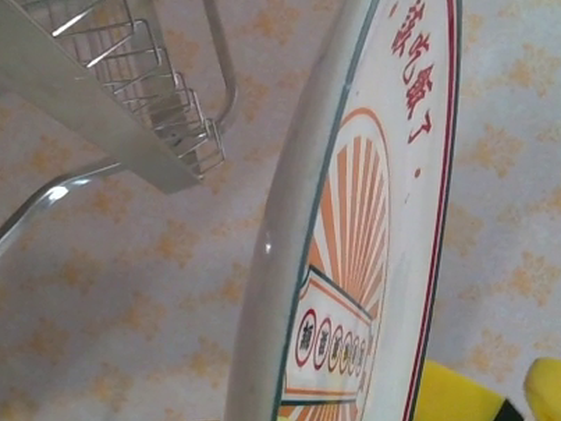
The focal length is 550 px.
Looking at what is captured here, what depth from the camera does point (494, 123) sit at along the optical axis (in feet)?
2.024

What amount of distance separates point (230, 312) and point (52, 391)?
241mm

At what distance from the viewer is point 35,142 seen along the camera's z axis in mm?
650

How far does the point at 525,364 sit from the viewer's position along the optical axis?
1.964 ft

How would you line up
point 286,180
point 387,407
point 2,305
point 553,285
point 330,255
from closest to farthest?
point 286,180 < point 330,255 < point 387,407 < point 553,285 < point 2,305

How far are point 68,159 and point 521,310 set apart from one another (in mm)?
542

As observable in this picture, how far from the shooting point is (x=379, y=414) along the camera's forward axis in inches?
7.45

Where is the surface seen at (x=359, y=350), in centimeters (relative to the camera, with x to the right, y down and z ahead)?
(2.3, 4.2, 16.2)

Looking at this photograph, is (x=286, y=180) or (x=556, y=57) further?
(x=556, y=57)

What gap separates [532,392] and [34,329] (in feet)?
1.967

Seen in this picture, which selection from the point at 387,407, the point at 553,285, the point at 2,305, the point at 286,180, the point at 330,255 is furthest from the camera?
the point at 2,305

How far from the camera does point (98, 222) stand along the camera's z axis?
2.106 feet

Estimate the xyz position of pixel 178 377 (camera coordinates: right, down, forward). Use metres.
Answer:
(-0.120, 0.196, 0.626)

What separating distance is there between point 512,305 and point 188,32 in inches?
18.72

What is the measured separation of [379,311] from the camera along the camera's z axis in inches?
7.01

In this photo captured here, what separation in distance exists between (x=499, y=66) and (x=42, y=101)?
0.524 metres

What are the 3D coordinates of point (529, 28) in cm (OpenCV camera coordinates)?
(26.5, -19.4, 62.0)

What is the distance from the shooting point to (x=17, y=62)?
0.201m

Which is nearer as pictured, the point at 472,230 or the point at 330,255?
the point at 330,255

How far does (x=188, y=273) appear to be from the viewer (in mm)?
632

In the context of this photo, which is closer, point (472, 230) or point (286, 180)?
point (286, 180)

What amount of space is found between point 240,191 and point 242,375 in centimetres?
57.7

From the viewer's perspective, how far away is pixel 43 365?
635mm
